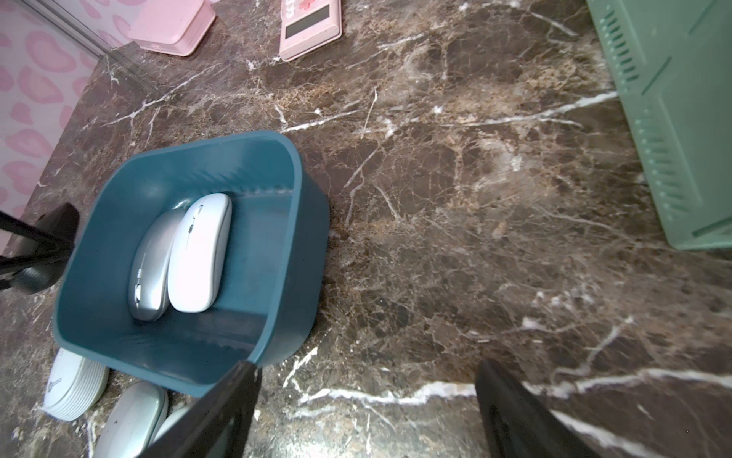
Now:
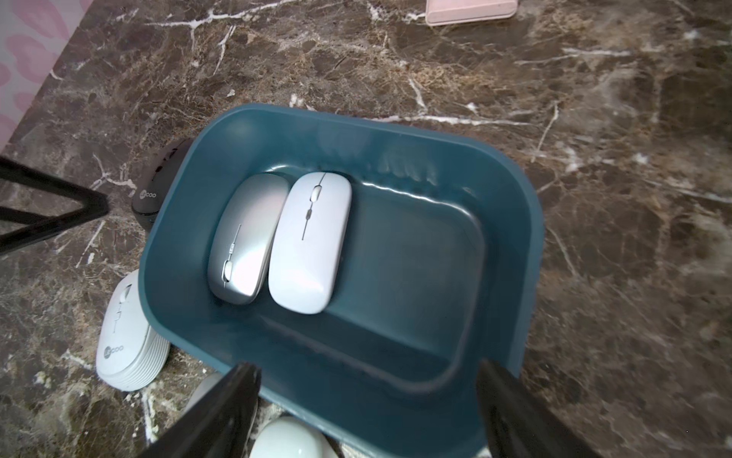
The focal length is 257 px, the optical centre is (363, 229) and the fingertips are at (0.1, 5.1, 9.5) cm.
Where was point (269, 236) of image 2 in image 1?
[167, 256]
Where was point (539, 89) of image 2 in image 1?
[363, 82]
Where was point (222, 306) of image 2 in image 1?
[141, 325]
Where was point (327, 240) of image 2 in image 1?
[205, 245]
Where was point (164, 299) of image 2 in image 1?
[80, 325]
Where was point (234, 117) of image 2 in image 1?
[125, 169]
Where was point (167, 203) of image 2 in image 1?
[78, 247]
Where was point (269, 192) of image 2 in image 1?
[171, 222]
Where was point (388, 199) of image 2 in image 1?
[261, 201]
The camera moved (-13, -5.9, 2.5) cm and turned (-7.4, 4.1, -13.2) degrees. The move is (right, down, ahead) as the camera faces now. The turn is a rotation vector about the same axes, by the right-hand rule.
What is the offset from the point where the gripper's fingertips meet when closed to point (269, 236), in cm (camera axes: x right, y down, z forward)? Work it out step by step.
Same point in image 1: (167, 256)
Lens distortion: small
Without the rotation = (167, 256) rotated by (7.4, -4.1, 13.2) degrees = (138, 173)
Shift in x = 138 - 269 = -131 px
Pixels from centre = 138 - 363 = -225 px
Depth = (focal length × move right - pixels from centre × move ahead) / shift = (257 × (-13) - (-225) × 2.5) / (-131) = (-3341 - (-562.5)) / (-131) = -2778.5 / (-131) = 21.2 cm
Right of the camera = (x - centre x) × depth / focal length = (269 - 363) × 21.2 / 257 = -7.8 cm
Down from the camera = (y - centre y) × depth / focal length = (236 - 229) × 21.2 / 257 = 0.6 cm
From the fingertips = (right, down, depth) - fingertips = (-7.8, 0.6, 21.2) - (0.1, 5.1, 9.5) = (-7.9, -4.5, 11.7) cm
Would the fingertips close on that exact spot? no
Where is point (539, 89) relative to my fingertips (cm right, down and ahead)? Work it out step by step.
Same point in image 1: (363, 82)
Lens distortion: small
Without the rotation = (363, 82) rotated by (7.4, -4.1, 13.2) degrees = (384, 37)
Shift in x = 384 - 539 = -155 px
Pixels from centre = 384 - 363 = 21 px
Depth = (focal length × move right - pixels from centre × move ahead) / shift = (257 × (-13) - 21 × 2.5) / (-155) = (-3341 - 52.5) / (-155) = -3393.5 / (-155) = 21.9 cm
Right of the camera ≈ 15.1 cm
Down from the camera ≈ -11.1 cm
From the fingertips = (right, down, depth) - fingertips = (15.1, -11.1, 21.9) - (0.1, 5.1, 9.5) = (15.0, -16.2, 12.4) cm
Would the fingertips close on that exact spot? no
